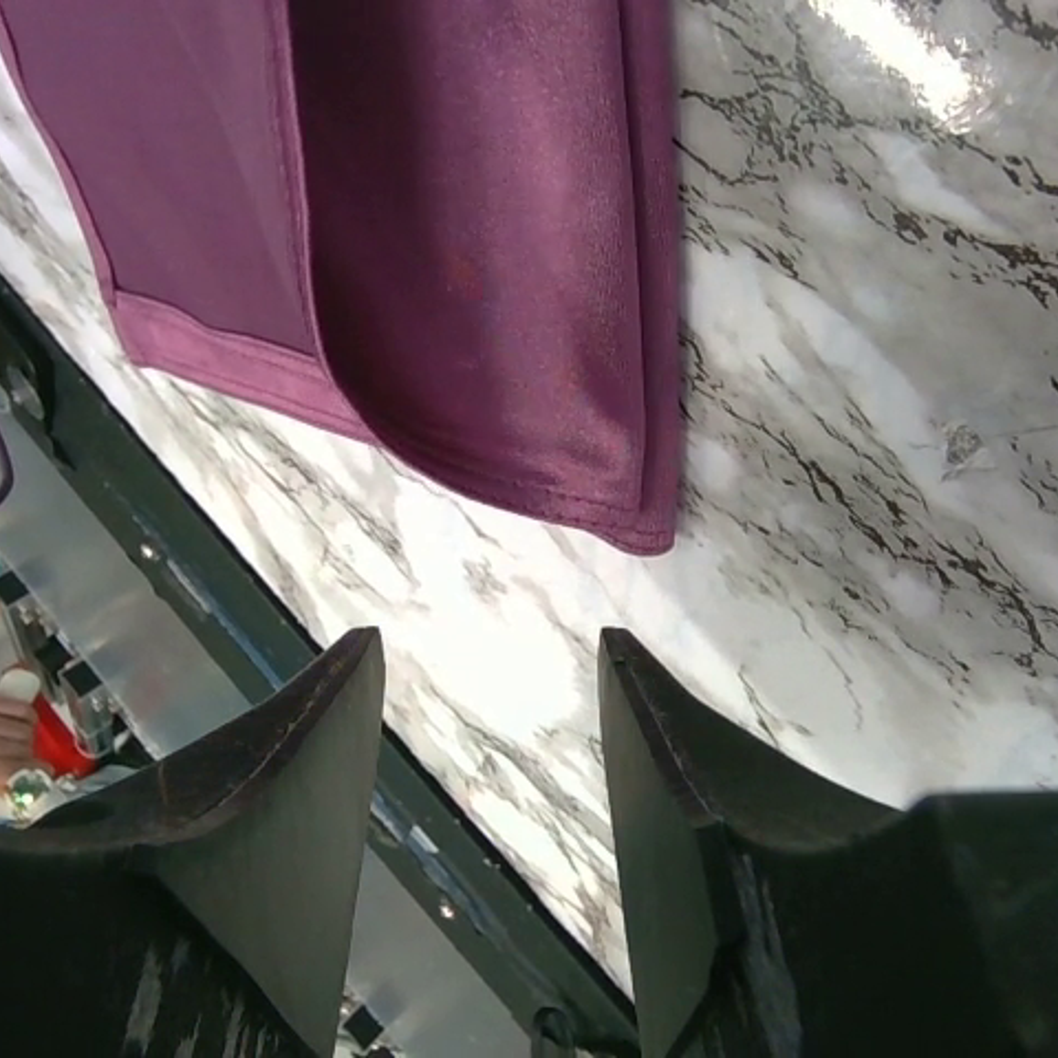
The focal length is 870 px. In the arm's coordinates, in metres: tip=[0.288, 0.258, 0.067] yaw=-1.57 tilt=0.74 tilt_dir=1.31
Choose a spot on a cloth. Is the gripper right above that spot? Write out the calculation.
Cloth: pixel (382, 221)
Spot straight below the gripper: (642, 521)
Gap right in the picture: about -0.065 m
Gap up in the picture: about 0.048 m
Picture right, in the arm's axes = (cos(yaw), sin(yaw)) = (cos(-1.57), sin(-1.57)) = (0.001, -1.000)
Picture up, in the arm's axes = (-sin(yaw), cos(yaw)) = (1.000, 0.001)
Move = gap right * picture right + gap up * picture up = -0.065 * (0.001, -1.000) + 0.048 * (1.000, 0.001) = (0.048, 0.065) m
Target = tip + move = (0.288, 0.258) + (0.048, 0.065) = (0.336, 0.323) m
Distance to move = sqrt(0.048^2 + 0.065^2) = 0.081 m
Lined up (within 0.02 m)? 0.081 >= 0.02, so no
